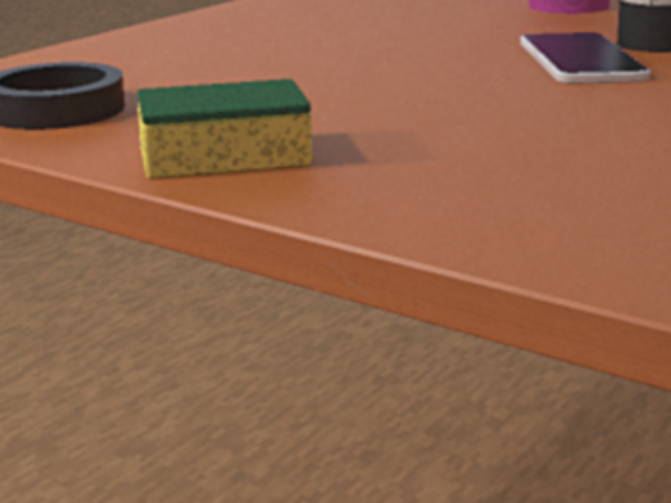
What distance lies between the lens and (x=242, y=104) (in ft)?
2.182

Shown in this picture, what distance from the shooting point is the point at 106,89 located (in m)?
0.776

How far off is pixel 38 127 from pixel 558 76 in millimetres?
382

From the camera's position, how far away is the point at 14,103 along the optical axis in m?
0.756

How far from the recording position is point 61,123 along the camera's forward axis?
76.2 centimetres

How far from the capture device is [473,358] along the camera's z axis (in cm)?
186.8

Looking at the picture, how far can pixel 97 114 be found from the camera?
774 mm

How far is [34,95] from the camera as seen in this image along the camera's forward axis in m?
0.753

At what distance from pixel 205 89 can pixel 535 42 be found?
1.179 ft

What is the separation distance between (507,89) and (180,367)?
1.121 meters

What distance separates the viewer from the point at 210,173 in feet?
2.196

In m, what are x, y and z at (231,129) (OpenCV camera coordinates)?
(-0.061, -0.071, 0.661)

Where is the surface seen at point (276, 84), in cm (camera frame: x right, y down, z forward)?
(-3.7, -10.5, 70.9)

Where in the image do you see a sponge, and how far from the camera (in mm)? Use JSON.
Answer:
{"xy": [223, 127], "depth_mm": 660}
